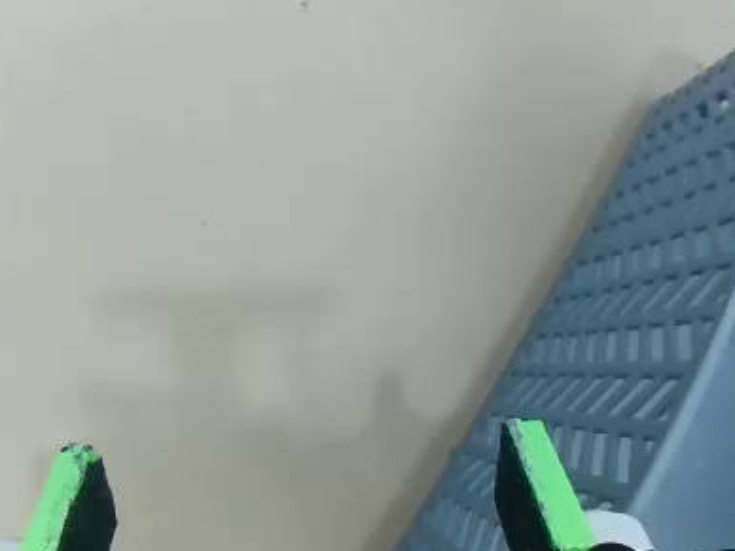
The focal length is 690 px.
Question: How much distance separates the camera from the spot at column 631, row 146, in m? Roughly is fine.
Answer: Around 0.30 m

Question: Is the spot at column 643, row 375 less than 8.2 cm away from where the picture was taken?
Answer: No

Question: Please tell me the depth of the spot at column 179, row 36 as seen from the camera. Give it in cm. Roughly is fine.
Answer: Around 25 cm

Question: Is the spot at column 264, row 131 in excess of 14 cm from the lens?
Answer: Yes

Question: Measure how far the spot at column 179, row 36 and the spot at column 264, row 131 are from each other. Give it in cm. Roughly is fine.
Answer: Around 5 cm

